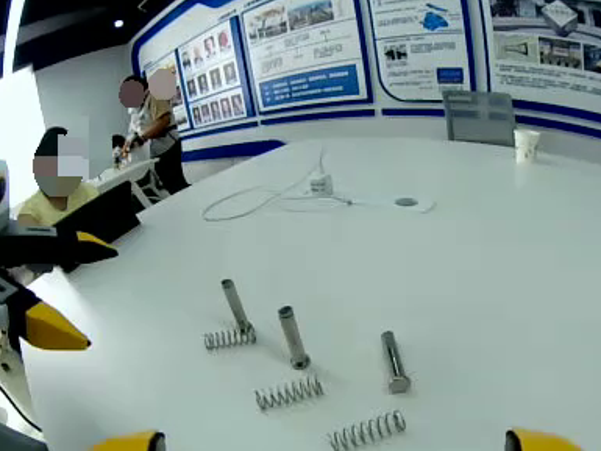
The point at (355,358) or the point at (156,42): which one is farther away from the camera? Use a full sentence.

Of the point at (355,358) and the point at (156,42), the one sitting further away is the point at (156,42).

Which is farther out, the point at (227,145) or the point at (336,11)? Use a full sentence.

Between the point at (336,11) and the point at (227,145), the one that lies farther from the camera is the point at (227,145).

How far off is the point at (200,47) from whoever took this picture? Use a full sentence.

In this image, the depth of the point at (200,47) is roughly 313 centimetres.

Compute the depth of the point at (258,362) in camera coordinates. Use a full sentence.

The point at (258,362) lies at roughly 27 centimetres from the camera.

